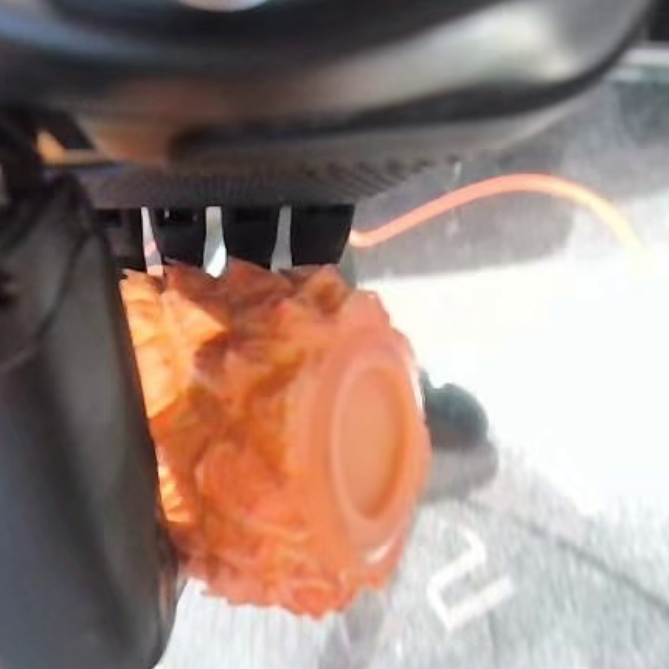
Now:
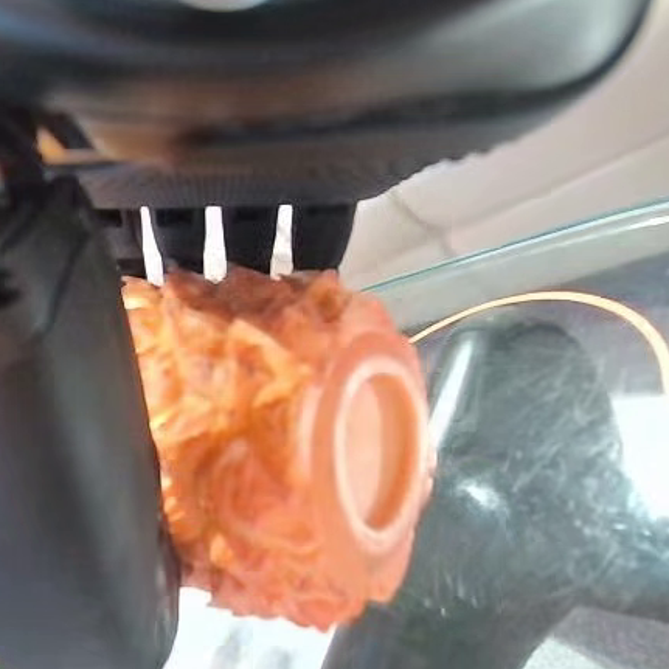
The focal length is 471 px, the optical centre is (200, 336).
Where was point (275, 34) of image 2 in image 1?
on the gripper
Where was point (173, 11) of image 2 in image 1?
on the gripper
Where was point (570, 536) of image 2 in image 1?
hidden
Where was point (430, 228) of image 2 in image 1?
hidden
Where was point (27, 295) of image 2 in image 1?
on the gripper
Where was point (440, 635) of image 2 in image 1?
hidden
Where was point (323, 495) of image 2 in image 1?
moved
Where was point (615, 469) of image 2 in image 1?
hidden
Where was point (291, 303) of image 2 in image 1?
moved
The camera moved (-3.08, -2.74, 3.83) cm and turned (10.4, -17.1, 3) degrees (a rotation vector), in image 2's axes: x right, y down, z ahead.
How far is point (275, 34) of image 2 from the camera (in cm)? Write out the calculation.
In image 1: it moves with the camera, so can't triangulate
Depth by eye ≈ 4.2 cm
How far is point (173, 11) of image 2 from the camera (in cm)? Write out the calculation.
In image 1: it moves with the camera, so can't triangulate
Depth by eye ≈ 4.0 cm
